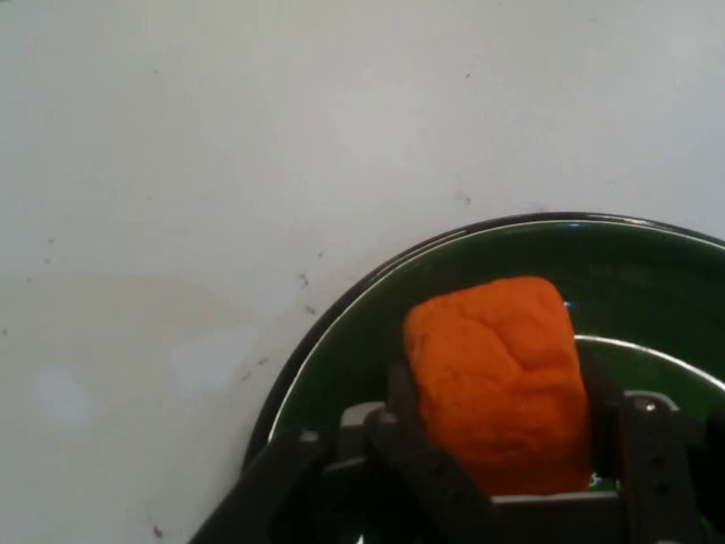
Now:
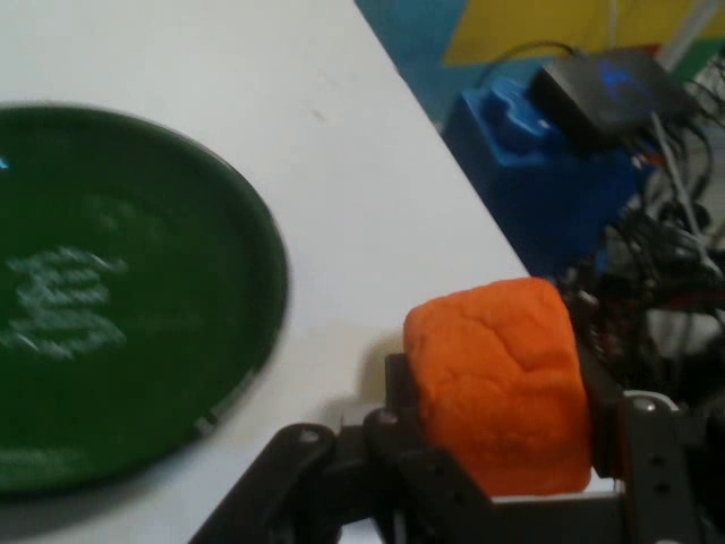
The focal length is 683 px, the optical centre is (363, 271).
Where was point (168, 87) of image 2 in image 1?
[614, 162]
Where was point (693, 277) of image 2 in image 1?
out of view
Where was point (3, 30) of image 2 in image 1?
[386, 112]
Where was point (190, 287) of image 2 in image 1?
out of view
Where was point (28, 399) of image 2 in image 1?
out of view
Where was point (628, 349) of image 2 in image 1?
out of view
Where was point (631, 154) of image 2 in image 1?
out of view
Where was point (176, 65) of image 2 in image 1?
[608, 126]
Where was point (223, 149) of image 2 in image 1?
out of view
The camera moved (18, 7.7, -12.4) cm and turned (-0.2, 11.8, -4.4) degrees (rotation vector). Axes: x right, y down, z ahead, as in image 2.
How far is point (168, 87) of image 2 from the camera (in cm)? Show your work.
Same point in image 1: (614, 162)
Lens distortion: small
Corrected for the turn = (614, 162) rotated by (0.2, -11.8, 4.4) degrees = (471, 179)
Shift in x = 471 − 168 = 303 px
Pixels from centre = 471 − 363 = 108 px
Depth = (focal length × move right − pixels from centre × move ahead) / shift = (683 × 18 − 108 × (-12.4)) / 303 = (12294 − (-1339.2)) / 303 = 13633.2 / 303 = 45.0 cm
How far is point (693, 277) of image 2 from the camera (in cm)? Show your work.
Same point in image 1: out of view, so can't triangulate
Estimated depth ≈ 64.5 cm
